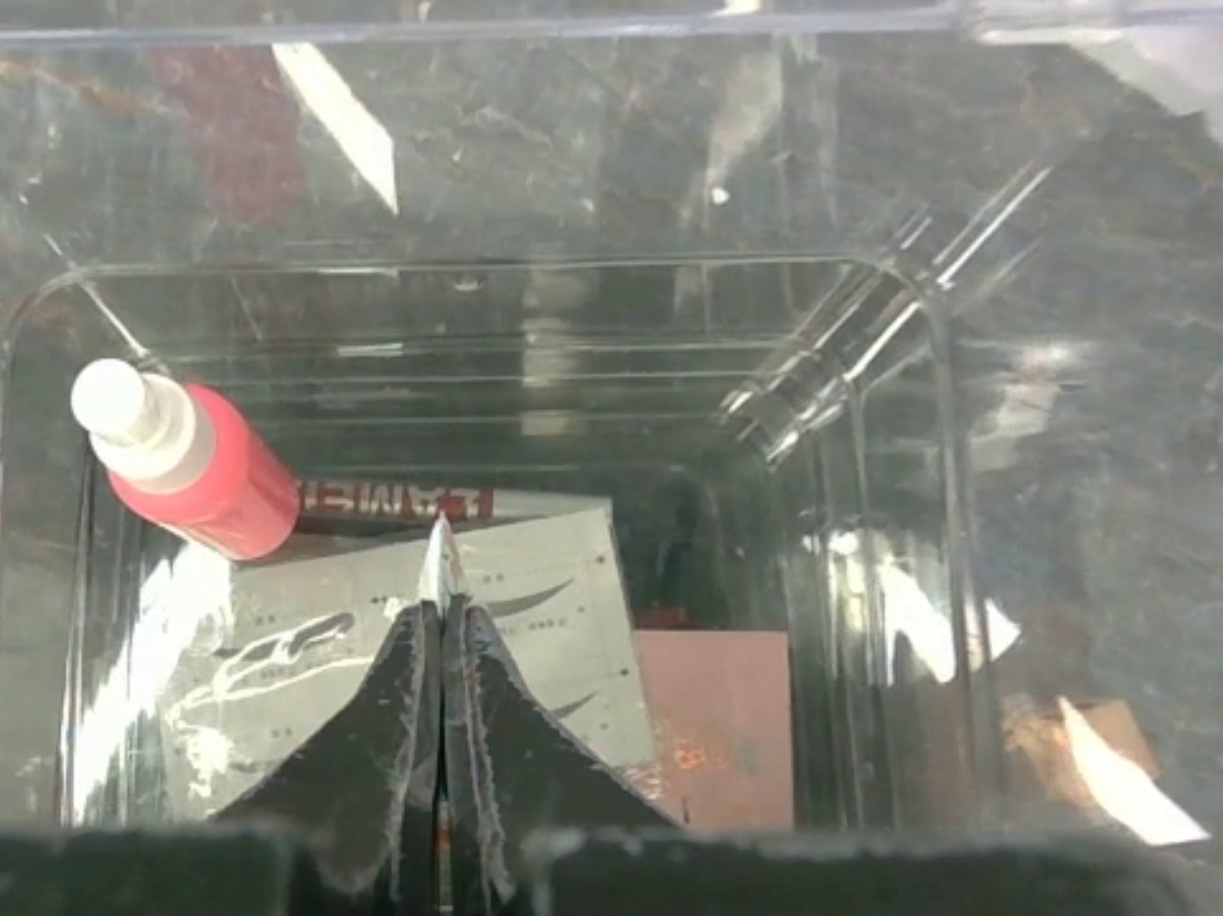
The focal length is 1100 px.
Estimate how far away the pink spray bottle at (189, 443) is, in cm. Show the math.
Physical size ≈ 3.1 cm
Edges: (153, 519), (213, 393)
Apparent size = √((213 − 153)² + (519 − 393)²) = 140 px
Distance = focal length × physical size / apparent size = 1100 × 3.1 / 140 = 24.4 cm
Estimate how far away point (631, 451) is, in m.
0.44
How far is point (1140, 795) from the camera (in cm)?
41.3
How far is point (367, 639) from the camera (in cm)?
35.1
